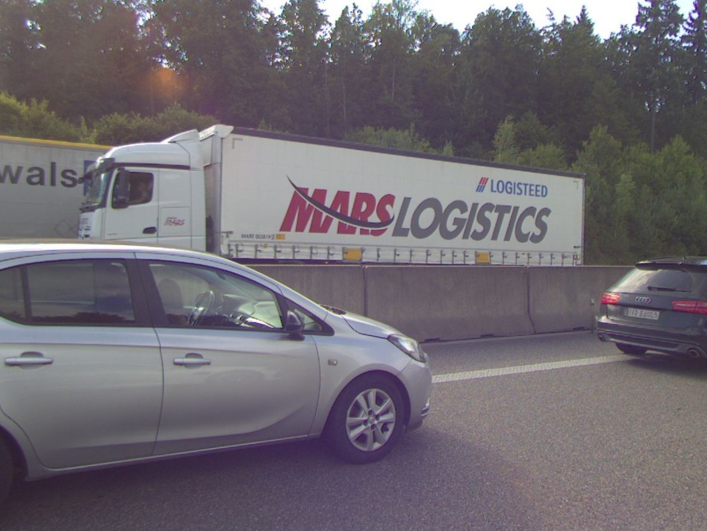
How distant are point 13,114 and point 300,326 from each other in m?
38.4

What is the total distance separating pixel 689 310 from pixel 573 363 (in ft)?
4.93

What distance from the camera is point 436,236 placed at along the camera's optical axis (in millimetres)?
18397

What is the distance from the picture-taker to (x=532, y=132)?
68.0 meters

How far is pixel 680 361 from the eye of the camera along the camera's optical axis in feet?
26.9

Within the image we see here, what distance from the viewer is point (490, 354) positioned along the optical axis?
27.4 ft

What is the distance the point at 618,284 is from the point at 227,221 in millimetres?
9382

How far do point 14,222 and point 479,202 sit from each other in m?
13.6

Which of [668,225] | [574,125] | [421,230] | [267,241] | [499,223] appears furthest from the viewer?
[574,125]

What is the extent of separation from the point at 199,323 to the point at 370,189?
13.5 metres

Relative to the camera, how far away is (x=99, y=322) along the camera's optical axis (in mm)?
3366

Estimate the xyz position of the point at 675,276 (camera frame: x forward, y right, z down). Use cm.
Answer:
(776, 403, 12)

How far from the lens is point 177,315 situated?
3879mm

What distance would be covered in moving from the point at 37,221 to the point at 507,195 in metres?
14.2

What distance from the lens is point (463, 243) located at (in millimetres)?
18979

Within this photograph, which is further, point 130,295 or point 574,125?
point 574,125

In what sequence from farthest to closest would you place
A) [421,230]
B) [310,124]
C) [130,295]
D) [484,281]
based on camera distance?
1. [310,124]
2. [421,230]
3. [484,281]
4. [130,295]

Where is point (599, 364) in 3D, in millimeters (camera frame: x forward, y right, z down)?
(7998, 3161, 1217)

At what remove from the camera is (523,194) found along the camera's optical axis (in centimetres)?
2032

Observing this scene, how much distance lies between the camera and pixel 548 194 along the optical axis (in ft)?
68.9

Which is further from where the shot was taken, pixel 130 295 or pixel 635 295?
pixel 635 295

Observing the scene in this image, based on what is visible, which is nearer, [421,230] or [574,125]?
[421,230]

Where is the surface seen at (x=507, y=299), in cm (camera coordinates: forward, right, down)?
(1086, 272, 56)
